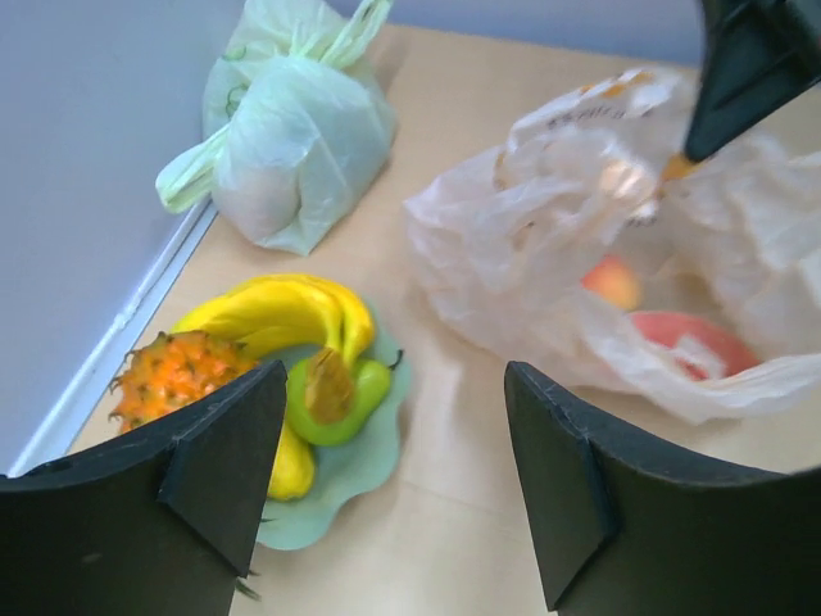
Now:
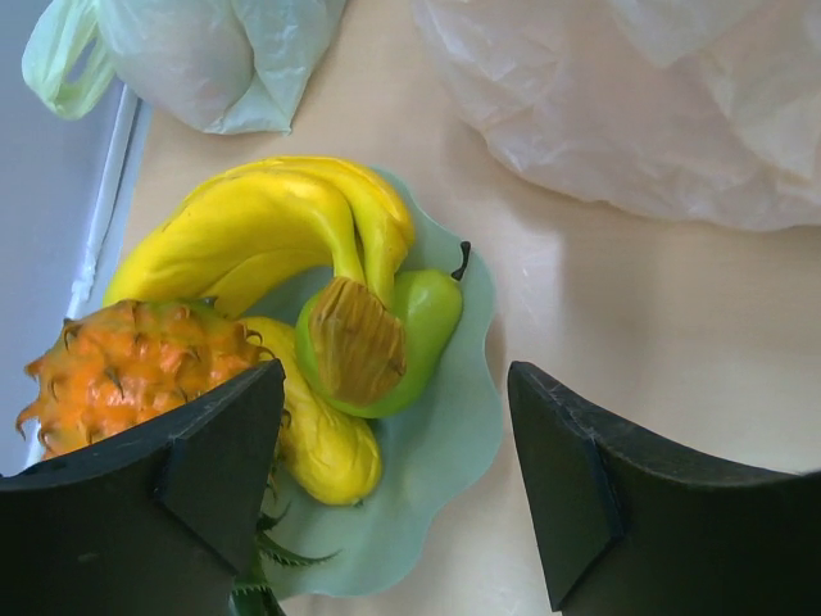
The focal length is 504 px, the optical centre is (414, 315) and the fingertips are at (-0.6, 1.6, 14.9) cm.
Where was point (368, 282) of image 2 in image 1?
[342, 355]
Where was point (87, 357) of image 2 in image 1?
[175, 354]
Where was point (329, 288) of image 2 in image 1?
[322, 351]
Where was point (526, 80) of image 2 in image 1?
[454, 273]
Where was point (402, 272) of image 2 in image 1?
[360, 358]
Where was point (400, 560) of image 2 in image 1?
[313, 532]
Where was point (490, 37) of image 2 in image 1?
[438, 244]
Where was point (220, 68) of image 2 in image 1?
[277, 211]
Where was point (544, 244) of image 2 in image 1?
[449, 366]
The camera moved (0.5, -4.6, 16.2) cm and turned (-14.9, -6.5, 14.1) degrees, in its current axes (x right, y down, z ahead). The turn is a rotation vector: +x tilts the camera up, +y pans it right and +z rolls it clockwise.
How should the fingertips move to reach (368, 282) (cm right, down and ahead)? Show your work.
Match in image 1: (342, 355)
Lens distortion: small
Without the rotation = (342, 355) rotated by (14.9, 6.5, -14.1) degrees = (395, 234)
Shift in y = 234 - 282 = -48 px
Pixels from centre = 234 - 315 = -81 px
Depth = (focal length * move down - pixels from centre * move ahead) / shift = (504 * (-4.6) - (-81) * 16.2) / (-48) = (-2318.4 - (-1312.2)) / (-48) = -1006.2 / (-48) = 21.0 cm
Right of the camera = (x - centre x) * depth / focal length = (368 - 414) * 21.0 / 504 = -1.9 cm
Down from the camera = (y - centre y) * depth / focal length = (282 - 315) * 21.0 / 504 = -1.4 cm
From the fingertips = (right, down, depth) - fingertips = (-1.9, -1.4, 21.0) - (-0.6, 1.6, 14.9) = (-1.3, -3.0, 6.1) cm
Between the fingers? no
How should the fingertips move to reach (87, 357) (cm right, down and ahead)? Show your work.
Match in image 1: (175, 354)
Lens distortion: small
Without the rotation = (175, 354) rotated by (14.9, 6.5, -14.1) degrees = (242, 272)
Shift in x = 242 - 87 = 155 px
Pixels from centre = 242 - 414 = -172 px
Depth = (focal length * move right - pixels from centre * move ahead) / shift = (504 * 0.5 - (-172) * 16.2) / 155 = (252 - (-2786.4)) / 155 = 3038.4 / 155 = 19.6 cm
Right of the camera: about -12.9 cm
Down from the camera: about 1.7 cm
From the fingertips = (right, down, depth) - fingertips = (-12.9, 1.7, 19.6) - (-0.6, 1.6, 14.9) = (-12.3, 0.1, 4.7) cm
Between the fingers? no
